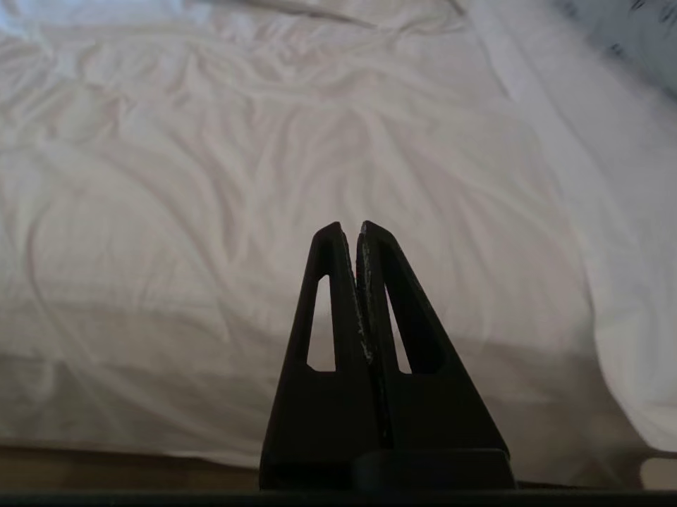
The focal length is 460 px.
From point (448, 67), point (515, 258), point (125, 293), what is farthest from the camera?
point (448, 67)

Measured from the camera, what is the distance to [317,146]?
0.460m

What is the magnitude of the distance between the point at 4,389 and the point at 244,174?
294mm

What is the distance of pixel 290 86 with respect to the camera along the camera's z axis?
55.2 cm

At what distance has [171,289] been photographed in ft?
1.143

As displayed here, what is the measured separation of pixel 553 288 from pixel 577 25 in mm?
333

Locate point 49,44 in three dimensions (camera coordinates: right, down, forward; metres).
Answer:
(-0.385, -0.279, 0.585)

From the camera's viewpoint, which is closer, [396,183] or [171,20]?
[396,183]

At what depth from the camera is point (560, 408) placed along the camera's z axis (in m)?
0.378

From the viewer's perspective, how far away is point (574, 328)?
13.90 inches

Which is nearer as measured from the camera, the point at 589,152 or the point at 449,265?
the point at 449,265

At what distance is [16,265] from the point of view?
0.345 meters

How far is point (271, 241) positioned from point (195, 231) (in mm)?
63

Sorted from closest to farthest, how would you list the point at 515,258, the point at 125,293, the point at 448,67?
the point at 125,293 < the point at 515,258 < the point at 448,67

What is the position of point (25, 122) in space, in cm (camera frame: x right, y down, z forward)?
(-32.3, -13.5, 45.2)

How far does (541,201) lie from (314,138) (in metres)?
0.230

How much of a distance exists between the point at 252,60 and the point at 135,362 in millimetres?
418

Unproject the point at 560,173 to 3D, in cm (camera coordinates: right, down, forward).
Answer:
(21.7, -7.8, 45.1)

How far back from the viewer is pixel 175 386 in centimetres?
37.9

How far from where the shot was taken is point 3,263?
0.345m

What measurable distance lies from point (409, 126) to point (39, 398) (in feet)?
1.506

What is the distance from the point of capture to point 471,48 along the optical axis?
2.242 ft

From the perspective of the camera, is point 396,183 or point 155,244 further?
point 396,183
